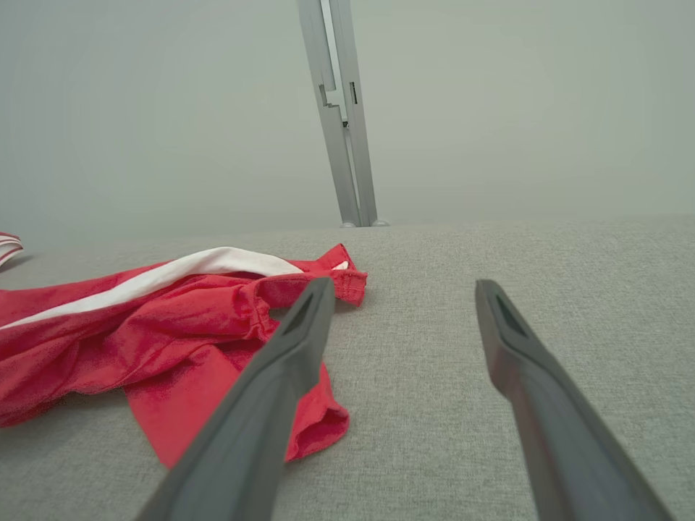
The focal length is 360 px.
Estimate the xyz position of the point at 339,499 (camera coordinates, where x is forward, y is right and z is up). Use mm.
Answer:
(175, -3, -118)

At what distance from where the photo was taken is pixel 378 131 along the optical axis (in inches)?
25.38

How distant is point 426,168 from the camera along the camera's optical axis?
662 mm

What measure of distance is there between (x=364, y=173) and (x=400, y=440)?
0.570 meters

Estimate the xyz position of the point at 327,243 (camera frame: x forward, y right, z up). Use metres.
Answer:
(0.411, -0.021, 0.019)

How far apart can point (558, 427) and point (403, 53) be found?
0.630 m

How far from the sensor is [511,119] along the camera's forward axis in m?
0.585

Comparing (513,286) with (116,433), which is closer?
(116,433)

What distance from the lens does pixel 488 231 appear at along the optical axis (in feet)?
1.222

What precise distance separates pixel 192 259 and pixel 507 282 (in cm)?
24.7

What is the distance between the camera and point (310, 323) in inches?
3.52

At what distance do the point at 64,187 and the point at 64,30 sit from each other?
32.6 centimetres

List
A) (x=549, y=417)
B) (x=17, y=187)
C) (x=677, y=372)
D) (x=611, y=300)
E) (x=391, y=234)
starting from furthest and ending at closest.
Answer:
(x=17, y=187), (x=391, y=234), (x=611, y=300), (x=677, y=372), (x=549, y=417)

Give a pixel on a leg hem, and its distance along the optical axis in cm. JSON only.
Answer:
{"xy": [322, 425], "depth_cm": 19.5}

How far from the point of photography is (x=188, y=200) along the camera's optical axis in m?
0.794

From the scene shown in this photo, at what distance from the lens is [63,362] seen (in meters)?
0.236

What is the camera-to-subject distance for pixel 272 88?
640mm

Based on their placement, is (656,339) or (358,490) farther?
(656,339)
